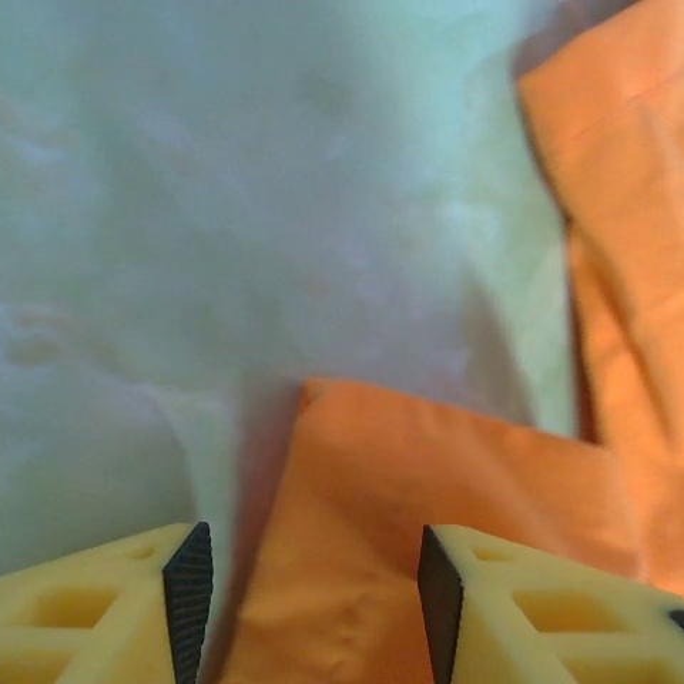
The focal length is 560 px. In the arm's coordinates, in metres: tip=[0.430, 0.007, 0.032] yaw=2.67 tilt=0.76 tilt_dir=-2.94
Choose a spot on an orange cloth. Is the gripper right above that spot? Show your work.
Orange cloth: at (644, 113)
Where the gripper would land: (280, 498)
Offset right in the picture ≈ 0.084 m
Offset up in the picture ≈ 0.081 m
Picture right, in the arm's axes = (cos(yaw), sin(yaw)) = (cos(2.67), sin(2.67)) = (-0.891, 0.454)
Picture up, in the arm's axes = (-sin(yaw), cos(yaw)) = (-0.454, -0.891)
Move = offset right · picture right + offset up · picture up = 0.084 · (-0.891, 0.454) + 0.081 · (-0.454, -0.891) = (-0.112, -0.034) m
Target = tip + move = (0.430, 0.007) + (-0.112, -0.034) = (0.318, -0.027) m
Distance to move = √((-0.112)² + (-0.034)²) = 0.117 m
Lined up (within 0.02 m)? 0.117 ≥ 0.02, so no
